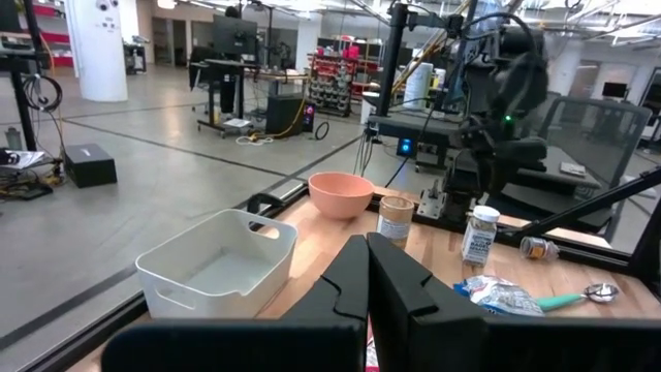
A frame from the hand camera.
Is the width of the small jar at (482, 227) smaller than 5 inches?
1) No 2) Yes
2
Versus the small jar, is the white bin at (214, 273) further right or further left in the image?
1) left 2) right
1
